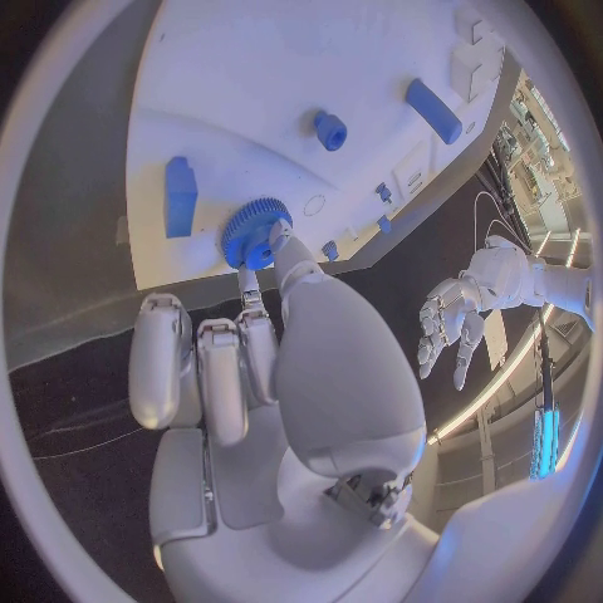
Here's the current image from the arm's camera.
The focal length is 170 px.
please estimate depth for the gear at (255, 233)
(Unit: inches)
Roughly 4.4 in

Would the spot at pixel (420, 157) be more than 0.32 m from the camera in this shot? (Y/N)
N

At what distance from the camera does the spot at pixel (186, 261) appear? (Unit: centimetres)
Roughly 11.7 cm

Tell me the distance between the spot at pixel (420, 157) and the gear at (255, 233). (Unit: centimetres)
Roughly 20.7 cm

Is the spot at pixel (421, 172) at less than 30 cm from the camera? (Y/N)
Y

